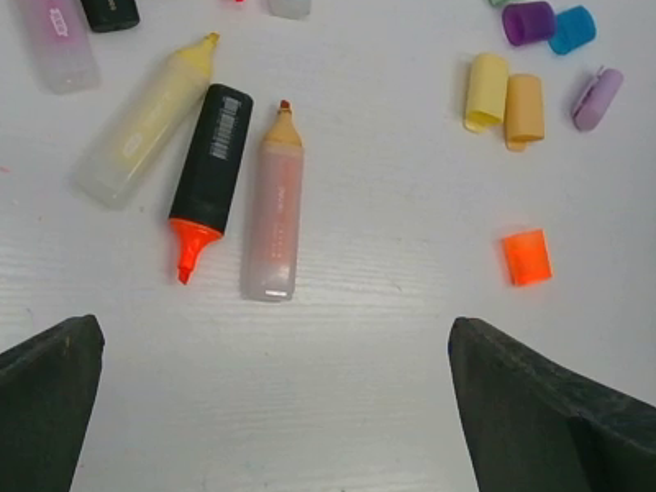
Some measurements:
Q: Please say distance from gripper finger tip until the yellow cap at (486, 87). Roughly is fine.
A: 0.28 m
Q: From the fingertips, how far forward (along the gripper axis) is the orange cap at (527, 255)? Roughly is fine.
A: 0.16 m
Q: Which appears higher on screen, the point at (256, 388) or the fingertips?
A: the fingertips
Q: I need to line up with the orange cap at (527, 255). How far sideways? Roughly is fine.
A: right by 0.14 m
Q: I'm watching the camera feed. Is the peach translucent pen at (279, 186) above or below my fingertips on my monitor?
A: above
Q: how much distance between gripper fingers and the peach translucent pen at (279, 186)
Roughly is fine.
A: 0.18 m
